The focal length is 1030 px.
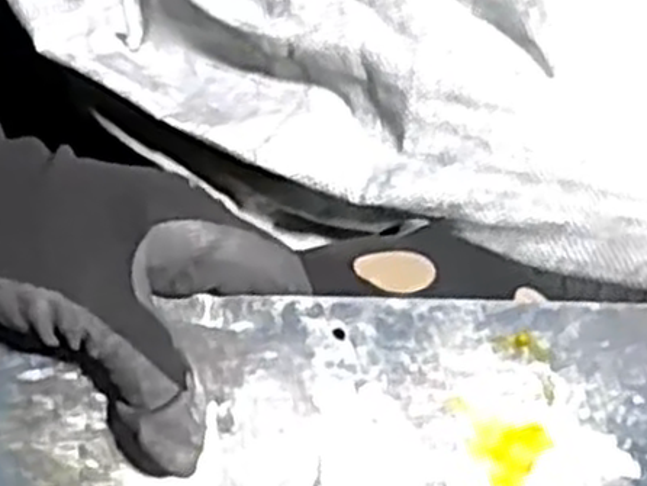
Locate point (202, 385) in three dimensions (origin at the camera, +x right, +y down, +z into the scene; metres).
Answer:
(-0.039, 0.045, 0.331)

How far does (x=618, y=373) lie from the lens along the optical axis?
340 millimetres

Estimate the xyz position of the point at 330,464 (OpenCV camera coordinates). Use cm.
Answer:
(0.2, 7.1, 33.8)

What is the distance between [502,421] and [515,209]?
185mm

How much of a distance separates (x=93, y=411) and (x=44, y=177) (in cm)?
7.9

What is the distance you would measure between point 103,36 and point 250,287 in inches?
11.83

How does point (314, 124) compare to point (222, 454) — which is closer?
point (222, 454)

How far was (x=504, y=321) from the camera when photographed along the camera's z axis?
0.335 metres

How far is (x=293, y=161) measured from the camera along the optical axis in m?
0.521

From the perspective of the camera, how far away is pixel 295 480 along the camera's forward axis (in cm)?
33.8

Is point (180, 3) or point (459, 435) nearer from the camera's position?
point (459, 435)

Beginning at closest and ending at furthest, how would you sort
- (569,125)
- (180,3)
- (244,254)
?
1. (244,254)
2. (569,125)
3. (180,3)

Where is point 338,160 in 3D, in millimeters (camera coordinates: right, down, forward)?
(7, -42, 518)

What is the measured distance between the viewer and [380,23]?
527 millimetres

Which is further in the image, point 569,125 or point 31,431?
point 569,125

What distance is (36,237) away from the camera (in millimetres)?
303

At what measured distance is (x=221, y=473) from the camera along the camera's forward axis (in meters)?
0.338

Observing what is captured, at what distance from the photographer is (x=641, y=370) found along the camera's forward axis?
34.0 cm

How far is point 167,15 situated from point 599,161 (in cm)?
25.0

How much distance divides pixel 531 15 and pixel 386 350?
0.898ft

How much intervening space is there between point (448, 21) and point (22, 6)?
9.17 inches

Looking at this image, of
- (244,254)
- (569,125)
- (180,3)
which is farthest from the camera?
(180,3)

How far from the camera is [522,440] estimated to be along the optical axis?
34.1 centimetres
